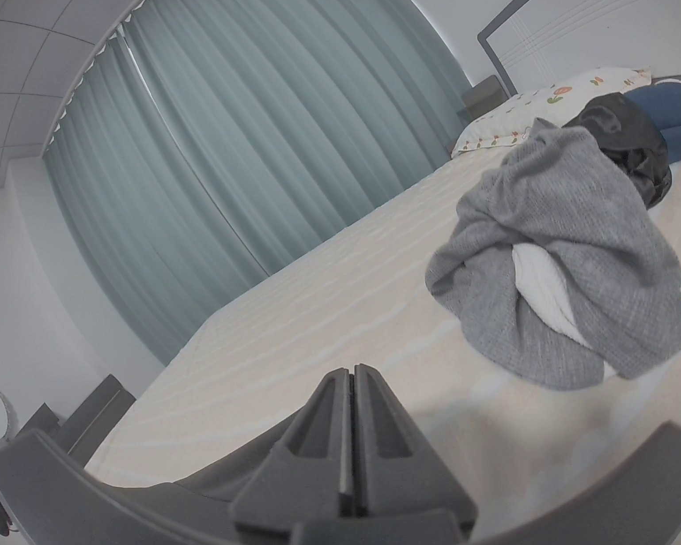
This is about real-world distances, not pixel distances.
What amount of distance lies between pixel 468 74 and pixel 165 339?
312.5 centimetres

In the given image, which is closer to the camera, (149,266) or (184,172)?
(184,172)

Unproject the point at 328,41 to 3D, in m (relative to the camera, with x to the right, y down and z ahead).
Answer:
(-0.075, -1.268, 0.896)

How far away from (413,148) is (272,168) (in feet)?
2.675

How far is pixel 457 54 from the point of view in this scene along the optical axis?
906 mm

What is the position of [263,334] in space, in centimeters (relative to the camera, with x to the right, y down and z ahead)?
(-16.9, 13.8, 48.5)

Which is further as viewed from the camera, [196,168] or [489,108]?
[196,168]

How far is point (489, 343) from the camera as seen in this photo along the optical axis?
14.1 cm

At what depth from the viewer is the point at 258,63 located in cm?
95.2

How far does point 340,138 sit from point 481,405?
130.0 cm

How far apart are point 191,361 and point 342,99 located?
1393 millimetres

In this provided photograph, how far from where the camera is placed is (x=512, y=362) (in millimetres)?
123

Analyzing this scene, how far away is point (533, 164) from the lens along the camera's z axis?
128 millimetres

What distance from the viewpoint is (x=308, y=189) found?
1238 mm

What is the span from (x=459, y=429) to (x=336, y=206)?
1247 millimetres

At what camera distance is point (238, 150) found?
3.794ft

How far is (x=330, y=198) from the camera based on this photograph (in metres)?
1.254

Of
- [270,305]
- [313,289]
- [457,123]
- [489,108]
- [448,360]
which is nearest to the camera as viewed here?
[448,360]

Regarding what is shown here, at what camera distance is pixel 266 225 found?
132.2 centimetres

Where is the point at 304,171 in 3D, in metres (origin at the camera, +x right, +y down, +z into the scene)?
(-0.205, -0.563, 1.201)

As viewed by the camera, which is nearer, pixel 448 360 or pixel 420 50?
pixel 448 360

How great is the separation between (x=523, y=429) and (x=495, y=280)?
0.360ft

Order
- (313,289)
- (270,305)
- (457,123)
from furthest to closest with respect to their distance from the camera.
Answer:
(457,123), (270,305), (313,289)
